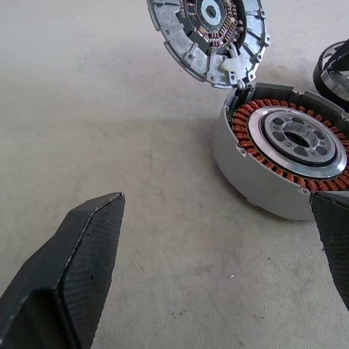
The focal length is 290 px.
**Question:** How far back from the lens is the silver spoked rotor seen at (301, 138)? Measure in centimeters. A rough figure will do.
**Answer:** 15

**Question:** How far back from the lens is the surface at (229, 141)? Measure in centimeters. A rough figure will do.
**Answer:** 13

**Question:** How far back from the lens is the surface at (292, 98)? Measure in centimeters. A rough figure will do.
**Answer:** 16

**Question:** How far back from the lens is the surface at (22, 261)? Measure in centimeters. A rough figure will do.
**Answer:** 9

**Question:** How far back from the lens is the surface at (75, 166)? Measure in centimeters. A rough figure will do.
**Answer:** 13

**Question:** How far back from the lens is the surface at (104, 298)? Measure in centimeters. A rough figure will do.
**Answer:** 9

